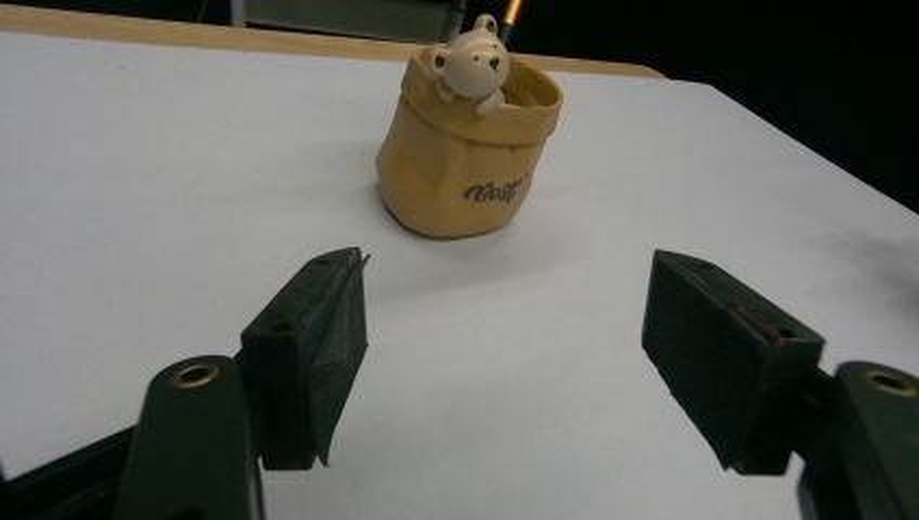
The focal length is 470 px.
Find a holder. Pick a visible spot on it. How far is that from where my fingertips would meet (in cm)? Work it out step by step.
Where the fingertips would meet: at (500, 291), depth: about 11.4 cm
Holder: at (467, 148), depth: about 21.5 cm
Forward = object depth - fingertip depth = 21.5 - 11.4 = 10.1 cm
Right of the fingertips: about -0.6 cm
Down from the fingertips: about -5.9 cm
Total distance = sqrt(forward^2 + right^2 + down^2) = sqrt(10.1^2 + (-0.6)^2 + (-5.9)^2) = 11.7 cm
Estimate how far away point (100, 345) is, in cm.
15.8
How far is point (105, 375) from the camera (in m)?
0.151
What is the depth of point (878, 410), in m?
0.058
